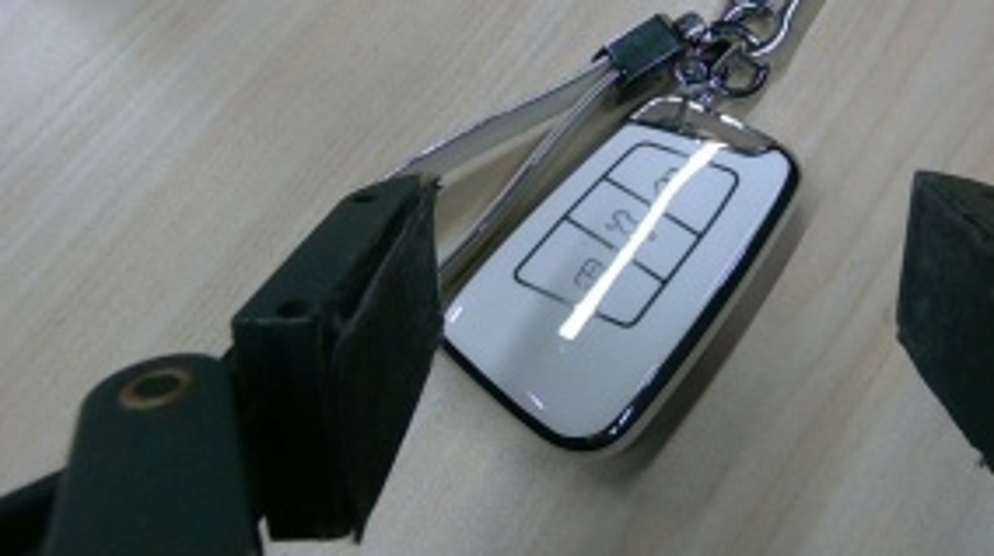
Q: To slide the silver key fob away from the carabiner clip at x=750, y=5, which way do I push it, right or left, from the camera's view?
A: Left.
Q: If the silver key fob and the carabiner clip were swept rightward together in the camera's view, which of the carabiner clip or the silver key fob would be at the back, liable to be bumped from behind?
A: The silver key fob.
Q: Suppose the gripper picks items starting from the bottom of the frame and working up. Which of the carabiner clip or the silver key fob does it pick first?
A: The silver key fob.
